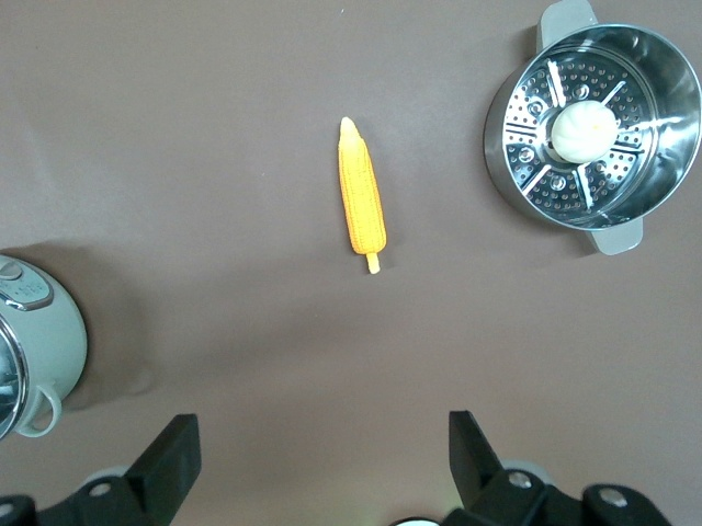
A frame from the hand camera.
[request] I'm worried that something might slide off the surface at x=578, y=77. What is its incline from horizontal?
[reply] 5 degrees
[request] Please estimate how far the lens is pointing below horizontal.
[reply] 80 degrees
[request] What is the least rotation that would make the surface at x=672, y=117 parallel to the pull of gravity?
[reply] 17 degrees
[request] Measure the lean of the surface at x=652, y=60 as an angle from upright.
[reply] 7 degrees
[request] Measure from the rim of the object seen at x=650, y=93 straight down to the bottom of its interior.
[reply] 0.057 m
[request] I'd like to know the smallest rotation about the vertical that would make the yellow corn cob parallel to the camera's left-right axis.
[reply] 81 degrees
